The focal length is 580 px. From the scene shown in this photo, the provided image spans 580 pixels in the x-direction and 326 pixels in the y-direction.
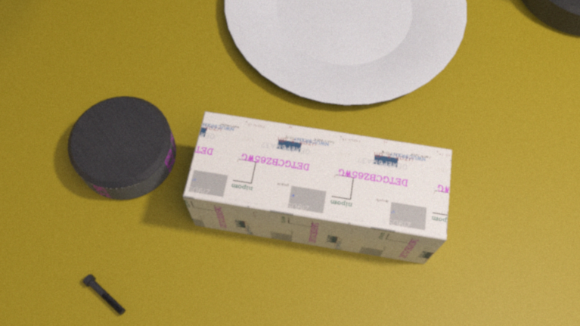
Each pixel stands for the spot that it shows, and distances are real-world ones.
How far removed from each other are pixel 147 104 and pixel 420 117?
0.795 feet

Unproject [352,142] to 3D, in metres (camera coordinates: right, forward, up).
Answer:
(0.047, 0.438, 0.015)

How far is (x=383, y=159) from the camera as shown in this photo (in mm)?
433

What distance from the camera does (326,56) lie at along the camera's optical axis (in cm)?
54.7

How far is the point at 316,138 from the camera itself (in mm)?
439

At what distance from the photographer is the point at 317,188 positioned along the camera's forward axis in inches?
16.63

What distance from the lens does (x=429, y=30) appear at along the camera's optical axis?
0.55 metres

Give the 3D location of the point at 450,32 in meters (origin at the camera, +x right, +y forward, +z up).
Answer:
(0.151, 0.548, 0.123)

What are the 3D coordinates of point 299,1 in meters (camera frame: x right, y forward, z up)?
(0.009, 0.573, 0.159)

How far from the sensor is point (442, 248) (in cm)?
47.8

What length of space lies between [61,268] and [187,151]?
0.14 m

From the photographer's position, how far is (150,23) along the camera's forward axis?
565mm

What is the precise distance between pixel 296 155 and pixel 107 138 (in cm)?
16.0

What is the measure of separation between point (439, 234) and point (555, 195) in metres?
0.15

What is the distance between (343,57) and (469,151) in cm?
14.4

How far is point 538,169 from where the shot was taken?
508mm

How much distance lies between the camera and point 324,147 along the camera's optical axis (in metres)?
0.44

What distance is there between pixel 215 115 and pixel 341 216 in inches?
4.91
